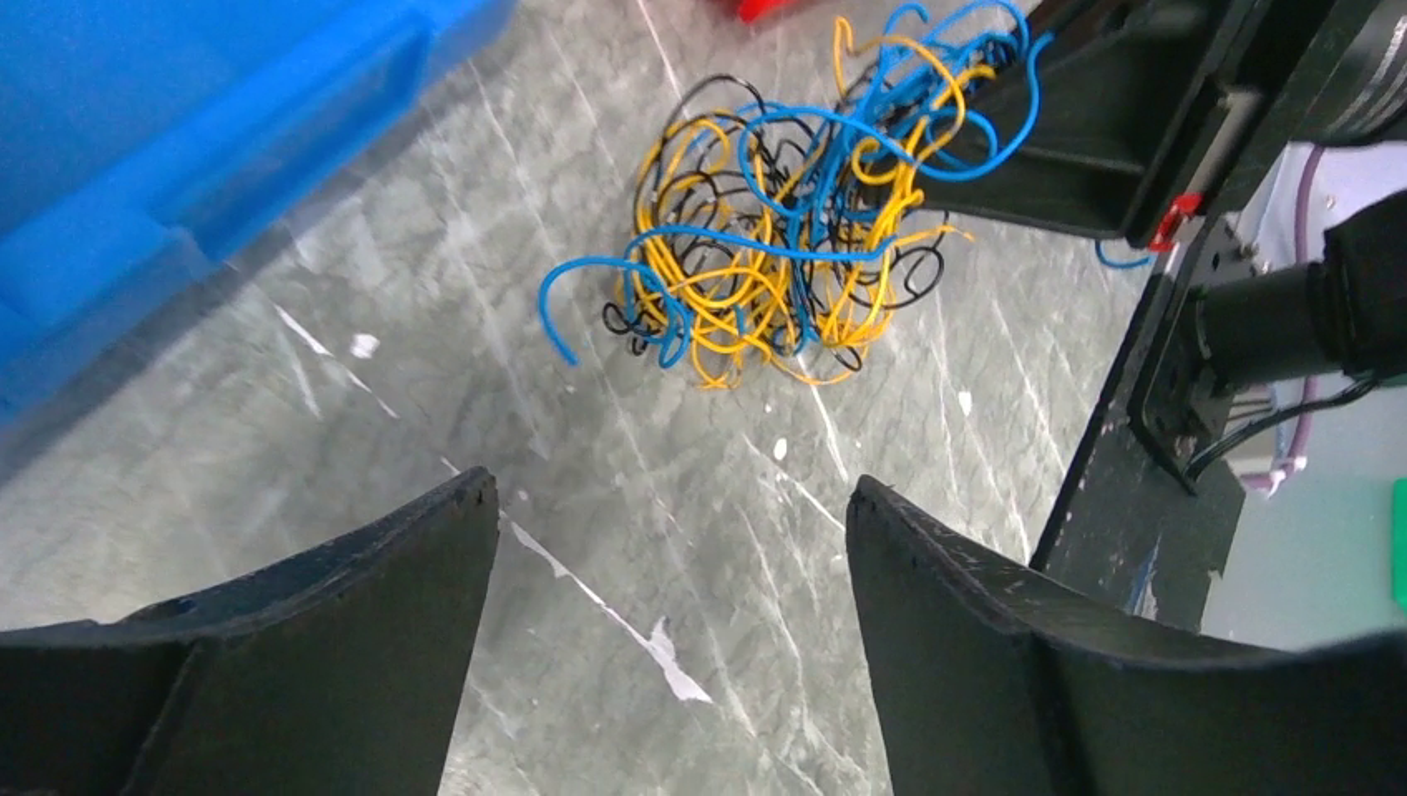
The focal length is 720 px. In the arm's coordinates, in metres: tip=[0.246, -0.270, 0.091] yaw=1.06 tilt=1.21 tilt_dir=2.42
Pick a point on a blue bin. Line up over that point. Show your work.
Blue bin: at (193, 75)
Spot straight below the gripper: (551, 519)
Offset right in the image ≈ -0.109 m
Offset up in the image ≈ 0.108 m
Image right, in the arm's axes = (cos(yaw), sin(yaw)) = (cos(1.06), sin(1.06)) = (0.489, 0.872)
Image up, in the arm's axes = (-sin(yaw), cos(yaw)) = (-0.872, 0.489)
Move = offset right × image right + offset up × image up = -0.109 × (0.489, 0.872) + 0.108 × (-0.872, 0.489) = (-0.147, -0.042) m
Goal = tip + move = (0.246, -0.270) + (-0.147, -0.042) = (0.099, -0.312) m
Length of the move = √((-0.147)² + (-0.042)²) = 0.153 m
Lined up before moving (within 0.02 m)? 0.153 ≥ 0.02, so no
